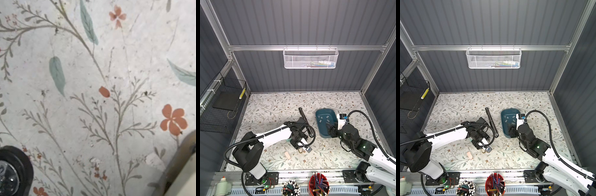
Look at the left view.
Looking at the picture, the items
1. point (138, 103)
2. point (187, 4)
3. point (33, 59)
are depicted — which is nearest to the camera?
point (187, 4)

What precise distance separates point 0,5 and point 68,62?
0.201ft

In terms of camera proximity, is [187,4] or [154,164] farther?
[154,164]

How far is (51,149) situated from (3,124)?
4.4cm

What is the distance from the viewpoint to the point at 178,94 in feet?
0.388

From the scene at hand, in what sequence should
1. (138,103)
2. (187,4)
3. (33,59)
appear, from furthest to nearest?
(33,59) > (138,103) > (187,4)

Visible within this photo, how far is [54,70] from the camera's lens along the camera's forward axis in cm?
14.9

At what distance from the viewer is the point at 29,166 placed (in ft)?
0.562

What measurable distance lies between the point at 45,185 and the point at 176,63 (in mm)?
135

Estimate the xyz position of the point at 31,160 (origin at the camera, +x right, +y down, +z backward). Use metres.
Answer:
(-0.051, 0.047, -0.172)

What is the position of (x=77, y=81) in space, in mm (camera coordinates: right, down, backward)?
(-13, -10, -144)

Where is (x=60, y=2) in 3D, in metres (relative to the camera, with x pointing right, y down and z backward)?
(-0.023, -0.058, -0.138)

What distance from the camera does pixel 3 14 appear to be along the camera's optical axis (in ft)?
0.513

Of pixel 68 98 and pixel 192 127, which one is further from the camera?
pixel 68 98

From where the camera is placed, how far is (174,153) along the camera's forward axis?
0.411 ft

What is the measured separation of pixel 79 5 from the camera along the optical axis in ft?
0.437

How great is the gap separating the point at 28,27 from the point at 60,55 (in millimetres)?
29

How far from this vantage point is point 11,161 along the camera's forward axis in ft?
0.552

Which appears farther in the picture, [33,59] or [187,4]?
[33,59]

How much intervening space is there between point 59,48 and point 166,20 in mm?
73

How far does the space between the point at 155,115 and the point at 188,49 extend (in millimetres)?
43

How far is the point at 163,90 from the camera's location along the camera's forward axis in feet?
0.399

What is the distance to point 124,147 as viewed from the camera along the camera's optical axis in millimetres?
138
